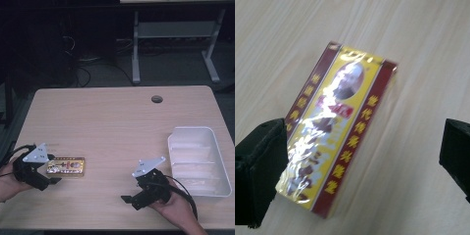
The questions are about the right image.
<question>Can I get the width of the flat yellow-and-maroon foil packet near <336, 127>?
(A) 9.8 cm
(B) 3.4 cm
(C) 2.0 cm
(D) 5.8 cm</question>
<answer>D</answer>
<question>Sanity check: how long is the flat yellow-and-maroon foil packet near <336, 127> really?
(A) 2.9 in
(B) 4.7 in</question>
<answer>B</answer>
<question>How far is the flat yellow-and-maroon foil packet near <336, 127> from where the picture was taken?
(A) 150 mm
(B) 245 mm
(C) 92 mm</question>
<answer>A</answer>
